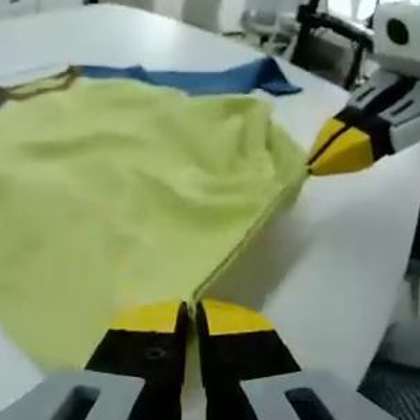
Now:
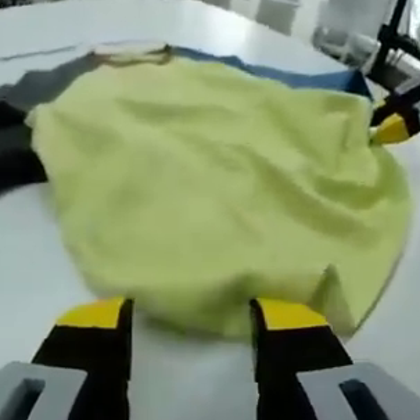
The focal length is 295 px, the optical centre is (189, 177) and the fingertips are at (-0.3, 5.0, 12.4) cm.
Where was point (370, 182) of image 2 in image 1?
[266, 183]
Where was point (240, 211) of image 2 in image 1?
[133, 238]
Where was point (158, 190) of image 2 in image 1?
[58, 231]
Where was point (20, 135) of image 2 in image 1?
out of view
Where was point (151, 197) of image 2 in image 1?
[51, 238]
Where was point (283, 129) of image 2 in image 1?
[177, 144]
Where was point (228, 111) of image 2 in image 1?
[120, 136]
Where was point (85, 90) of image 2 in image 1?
out of view
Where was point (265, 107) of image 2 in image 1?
[160, 123]
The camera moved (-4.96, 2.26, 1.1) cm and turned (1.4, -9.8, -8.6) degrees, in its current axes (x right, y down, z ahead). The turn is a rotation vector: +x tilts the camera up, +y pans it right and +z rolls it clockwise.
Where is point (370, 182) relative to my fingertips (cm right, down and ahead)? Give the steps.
Match in image 1: (266, 183)
Lens distortion: too large to triangulate
Depth by eye ≈ 21.7 cm
Right of the camera ≈ 15.4 cm
Down from the camera ≈ 0.4 cm
From the fingertips = (right, down, depth) - fingertips = (15.4, 0.4, 21.7) - (-0.3, 5.0, 12.4) = (15.7, -4.6, 9.3) cm
If I closed now, would that point be between the fingertips? no
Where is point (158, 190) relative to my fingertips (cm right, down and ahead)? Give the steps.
Match in image 1: (58, 231)
Lens distortion: too large to triangulate
Depth by eye ≈ 17.7 cm
Right of the camera = (x - centre x) × depth / focal length = (158 - 189) × 17.7 / 295 = -1.9 cm
Down from the camera = (y - centre y) × depth / focal length = (190 - 177) × 17.7 / 295 = 0.8 cm
From the fingertips = (right, down, depth) - fingertips = (-1.9, 0.8, 17.7) - (-0.3, 5.0, 12.4) = (-1.6, -4.2, 5.3) cm
If I closed now, would that point be between the fingertips? no
